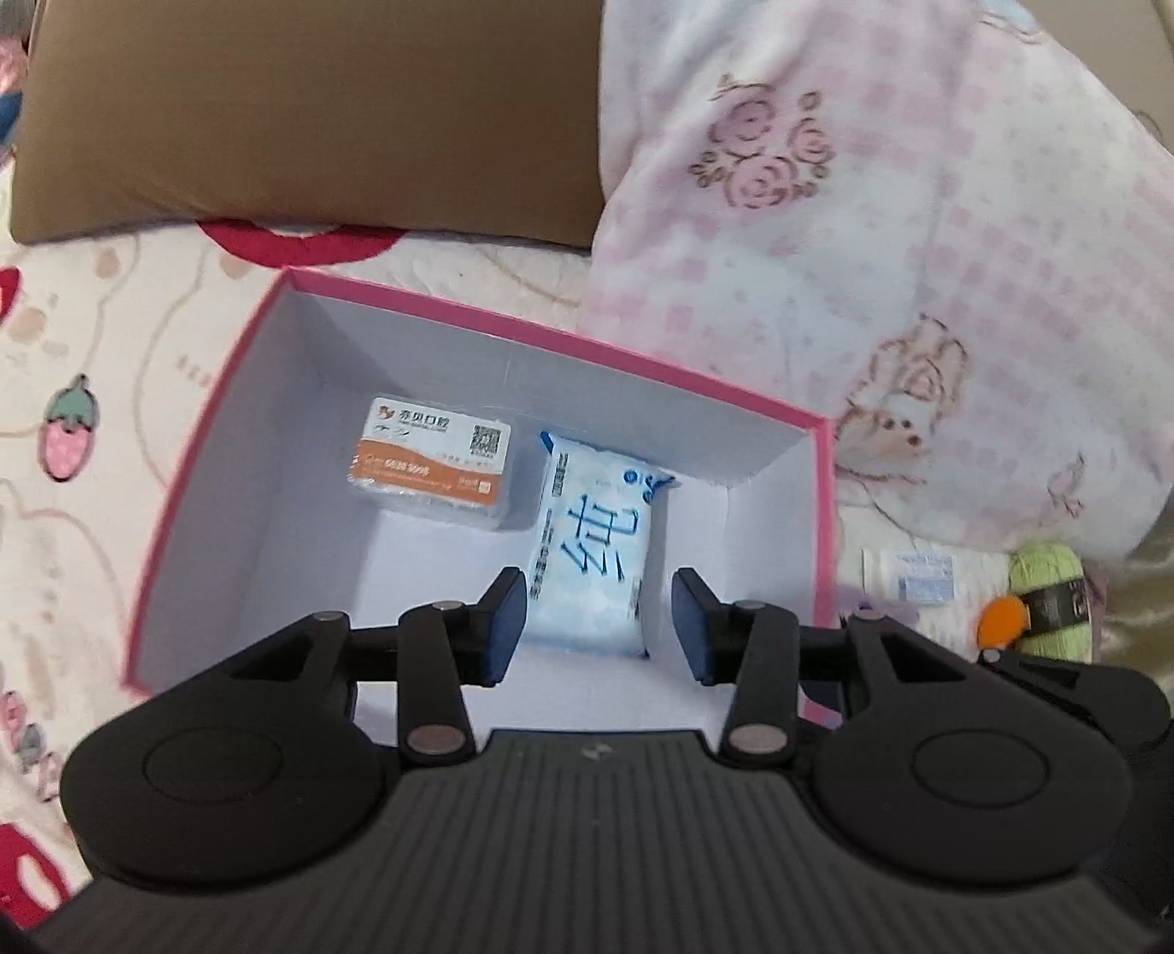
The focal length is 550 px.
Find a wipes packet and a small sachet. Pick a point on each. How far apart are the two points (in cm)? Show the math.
Wipes packet: at (596, 564), depth: about 29.0 cm
Small sachet: at (910, 580), depth: about 34.9 cm
Gap across the image: about 23.0 cm
Depth gap = 34.9 - 29.0 = 5.9 cm
Distance = sqrt(gap across the image^2 + depth gap^2) = sqrt(23.0^2 + 5.9^2) = 23.7 cm
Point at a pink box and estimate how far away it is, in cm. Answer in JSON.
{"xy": [556, 340], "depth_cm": 25.1}
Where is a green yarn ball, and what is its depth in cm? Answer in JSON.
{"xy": [1045, 602], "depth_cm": 34.6}
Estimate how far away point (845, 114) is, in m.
0.216
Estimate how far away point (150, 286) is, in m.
0.301
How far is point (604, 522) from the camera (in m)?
0.300
